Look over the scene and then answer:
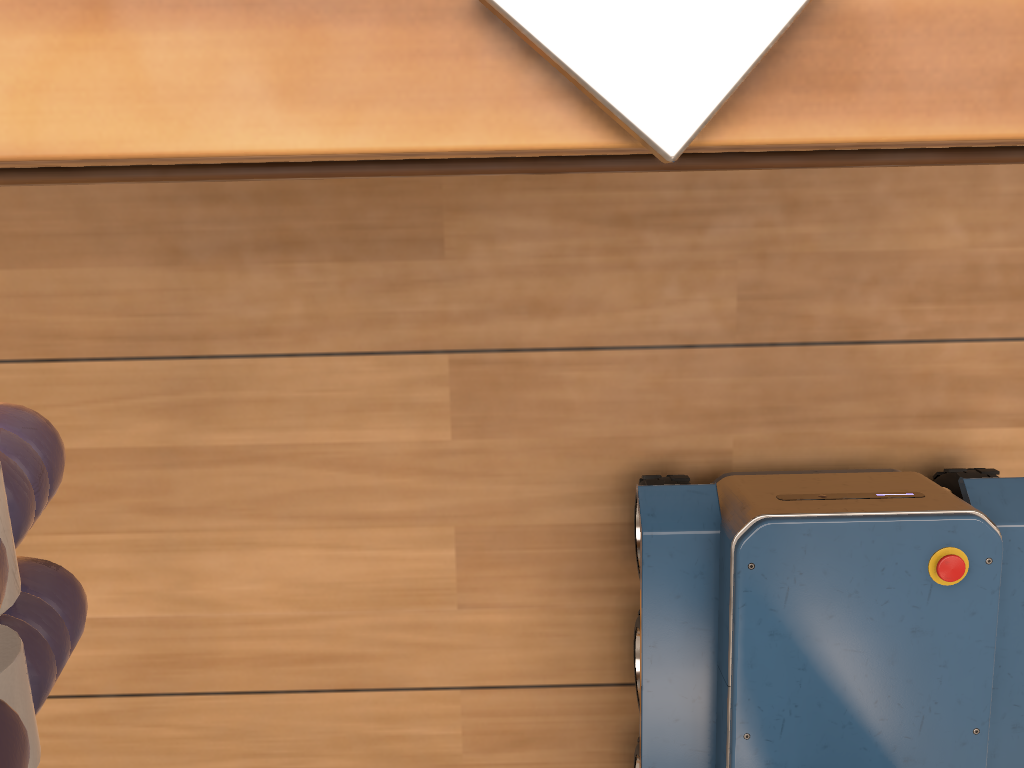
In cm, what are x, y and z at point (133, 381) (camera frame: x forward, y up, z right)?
(131.5, 0.4, -53.8)

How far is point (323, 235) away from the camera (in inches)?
50.22

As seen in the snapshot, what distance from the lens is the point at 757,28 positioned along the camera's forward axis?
228 millimetres

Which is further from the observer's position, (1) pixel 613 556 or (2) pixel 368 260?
(1) pixel 613 556

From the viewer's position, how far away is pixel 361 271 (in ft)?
4.218

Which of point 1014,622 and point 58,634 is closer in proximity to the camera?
point 58,634

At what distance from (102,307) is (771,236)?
0.937 m

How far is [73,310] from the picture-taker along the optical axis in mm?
1295

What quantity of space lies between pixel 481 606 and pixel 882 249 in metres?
0.770

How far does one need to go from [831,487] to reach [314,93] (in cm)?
107.7

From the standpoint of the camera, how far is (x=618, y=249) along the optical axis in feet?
4.203

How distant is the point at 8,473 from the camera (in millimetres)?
108

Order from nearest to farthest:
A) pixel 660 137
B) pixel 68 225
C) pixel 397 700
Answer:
pixel 660 137
pixel 68 225
pixel 397 700

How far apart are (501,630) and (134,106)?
4.057 feet

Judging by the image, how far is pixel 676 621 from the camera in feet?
3.860

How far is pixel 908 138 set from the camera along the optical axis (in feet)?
0.803

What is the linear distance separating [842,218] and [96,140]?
1.186 meters

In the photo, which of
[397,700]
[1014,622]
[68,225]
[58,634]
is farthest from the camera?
[397,700]

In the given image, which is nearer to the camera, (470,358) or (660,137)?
(660,137)

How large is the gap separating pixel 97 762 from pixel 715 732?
94.6cm

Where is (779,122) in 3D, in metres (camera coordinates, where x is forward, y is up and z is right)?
(0.243, 0.069, 0.070)

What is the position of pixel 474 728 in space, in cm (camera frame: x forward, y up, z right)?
(142.5, -53.1, -5.8)

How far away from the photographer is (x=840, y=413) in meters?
1.329
